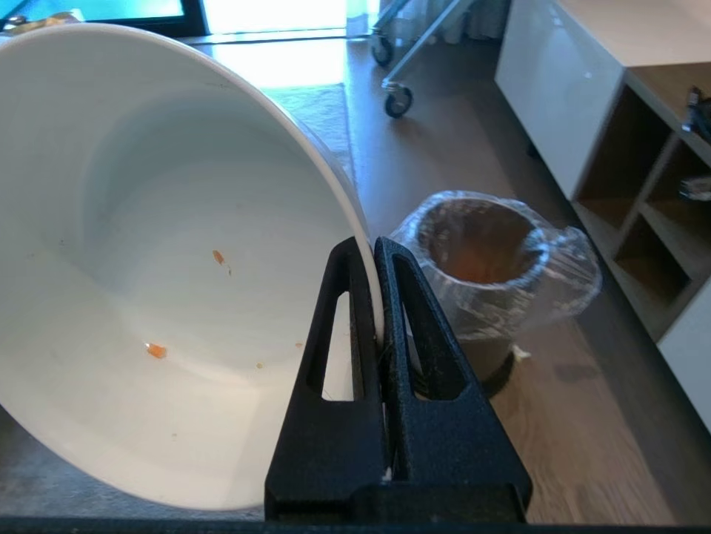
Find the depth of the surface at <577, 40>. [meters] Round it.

1.01 meters

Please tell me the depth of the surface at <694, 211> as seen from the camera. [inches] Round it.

31 inches

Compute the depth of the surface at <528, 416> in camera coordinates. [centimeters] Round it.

85 centimeters

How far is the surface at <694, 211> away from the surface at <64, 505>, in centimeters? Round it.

111 centimeters

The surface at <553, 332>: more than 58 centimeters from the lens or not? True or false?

True

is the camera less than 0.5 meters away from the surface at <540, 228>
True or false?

False

